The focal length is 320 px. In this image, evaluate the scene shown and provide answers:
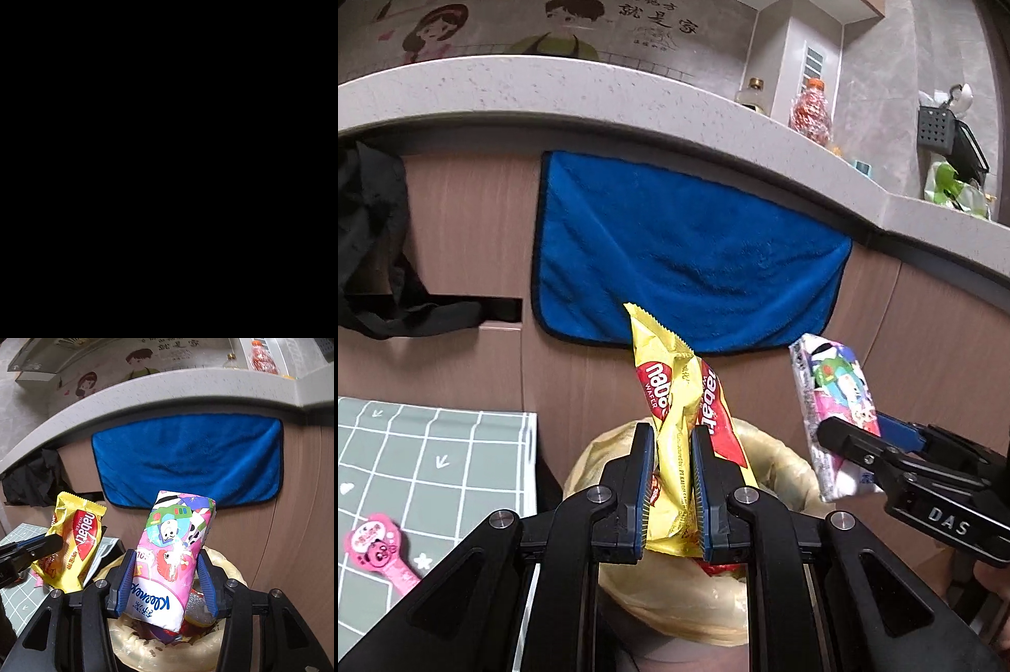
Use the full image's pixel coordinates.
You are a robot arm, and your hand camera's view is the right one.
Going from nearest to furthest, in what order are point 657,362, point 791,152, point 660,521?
point 660,521, point 657,362, point 791,152

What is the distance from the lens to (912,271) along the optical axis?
31.4 centimetres

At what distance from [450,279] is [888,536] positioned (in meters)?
0.578

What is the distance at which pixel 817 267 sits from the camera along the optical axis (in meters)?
0.343

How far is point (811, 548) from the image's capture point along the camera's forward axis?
0.061 metres

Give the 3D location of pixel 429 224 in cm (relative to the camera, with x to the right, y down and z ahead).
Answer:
(-20.6, -9.7, 19.9)

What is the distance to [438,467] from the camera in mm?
197

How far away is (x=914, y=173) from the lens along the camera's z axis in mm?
478

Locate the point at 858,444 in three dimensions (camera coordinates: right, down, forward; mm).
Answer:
(94, 54, 136)

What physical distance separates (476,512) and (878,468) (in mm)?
265

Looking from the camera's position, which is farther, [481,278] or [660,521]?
[481,278]

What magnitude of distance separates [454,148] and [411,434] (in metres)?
0.258

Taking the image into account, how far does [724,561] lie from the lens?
62mm

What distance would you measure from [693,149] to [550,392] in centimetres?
26.7

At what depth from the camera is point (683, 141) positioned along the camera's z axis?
0.743 ft

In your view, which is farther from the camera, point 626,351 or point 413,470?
point 626,351

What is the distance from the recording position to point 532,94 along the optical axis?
16.8 centimetres
